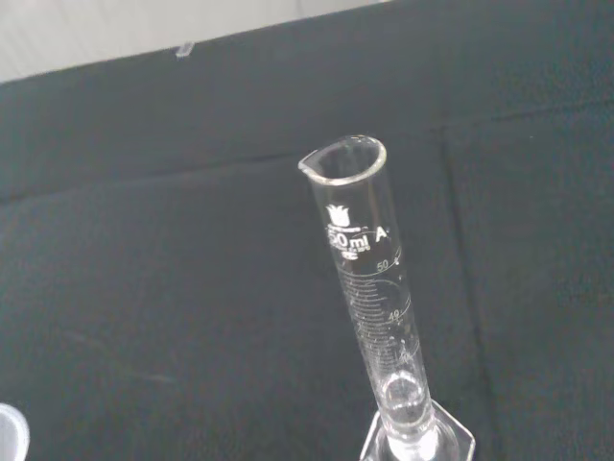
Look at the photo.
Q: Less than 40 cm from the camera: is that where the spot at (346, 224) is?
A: Yep
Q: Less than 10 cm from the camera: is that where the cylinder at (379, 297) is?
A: Nope
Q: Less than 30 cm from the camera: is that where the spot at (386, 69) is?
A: Nope
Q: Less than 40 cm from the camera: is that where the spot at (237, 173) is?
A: Nope
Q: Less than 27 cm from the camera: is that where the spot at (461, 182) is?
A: Nope
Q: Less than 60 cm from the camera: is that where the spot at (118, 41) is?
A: Nope
